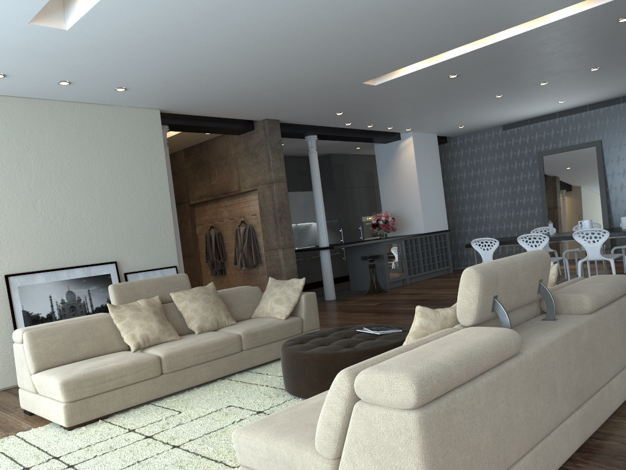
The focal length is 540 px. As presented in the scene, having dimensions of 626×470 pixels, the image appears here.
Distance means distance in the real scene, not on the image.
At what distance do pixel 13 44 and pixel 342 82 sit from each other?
3.65 metres

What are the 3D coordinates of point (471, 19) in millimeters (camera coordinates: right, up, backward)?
(1488, 2024, -5106)

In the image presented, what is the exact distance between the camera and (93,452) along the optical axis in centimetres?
327

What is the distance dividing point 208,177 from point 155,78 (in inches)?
147

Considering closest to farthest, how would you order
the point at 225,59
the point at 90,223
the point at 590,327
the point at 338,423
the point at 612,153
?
the point at 338,423 → the point at 590,327 → the point at 225,59 → the point at 90,223 → the point at 612,153

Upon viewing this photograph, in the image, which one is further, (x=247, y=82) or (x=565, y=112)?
(x=565, y=112)

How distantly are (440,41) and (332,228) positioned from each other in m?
7.35

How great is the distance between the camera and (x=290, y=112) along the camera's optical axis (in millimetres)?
7972

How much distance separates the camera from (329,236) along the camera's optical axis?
12767 mm

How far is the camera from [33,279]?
224 inches

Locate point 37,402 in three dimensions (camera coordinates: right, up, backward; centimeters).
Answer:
(-208, -126, -409)

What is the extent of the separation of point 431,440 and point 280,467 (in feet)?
2.37

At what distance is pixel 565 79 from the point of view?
26.3ft

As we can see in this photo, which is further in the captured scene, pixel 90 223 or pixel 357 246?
pixel 357 246

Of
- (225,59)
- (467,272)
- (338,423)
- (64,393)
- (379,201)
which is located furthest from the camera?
(379,201)

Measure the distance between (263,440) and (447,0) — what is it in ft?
12.9

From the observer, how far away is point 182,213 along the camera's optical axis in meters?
10.0

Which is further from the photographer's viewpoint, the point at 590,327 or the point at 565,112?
the point at 565,112

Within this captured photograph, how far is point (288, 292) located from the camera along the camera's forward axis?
544 centimetres

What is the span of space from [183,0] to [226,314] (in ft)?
9.08

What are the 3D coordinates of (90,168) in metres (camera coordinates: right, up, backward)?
(-2.56, 0.76, -6.24)

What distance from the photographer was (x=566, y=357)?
2451mm

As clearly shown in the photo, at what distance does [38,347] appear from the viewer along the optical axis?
4.18 meters
